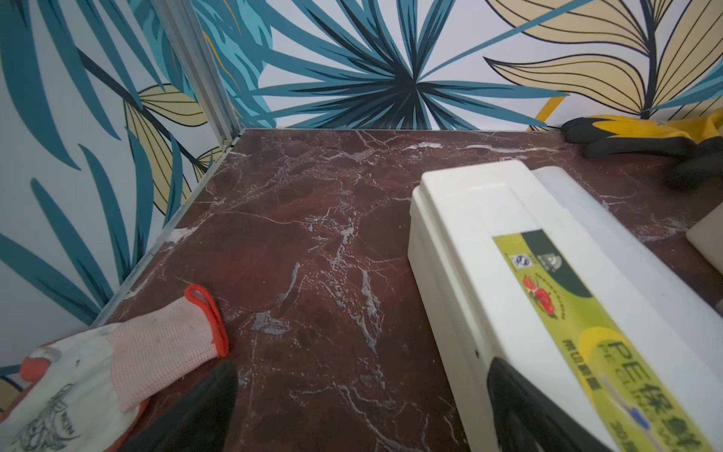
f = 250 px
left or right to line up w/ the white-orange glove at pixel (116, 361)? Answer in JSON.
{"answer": "left"}

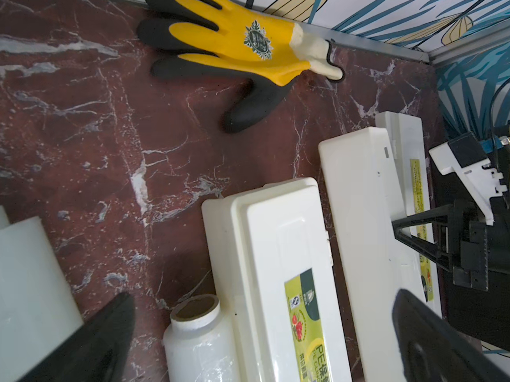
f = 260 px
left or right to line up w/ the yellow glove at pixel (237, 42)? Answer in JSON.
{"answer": "left"}

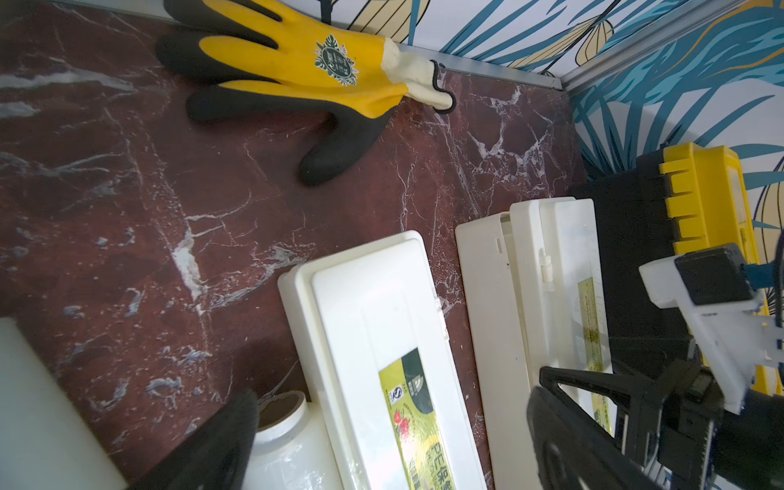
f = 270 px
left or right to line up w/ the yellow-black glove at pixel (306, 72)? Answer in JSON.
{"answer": "left"}

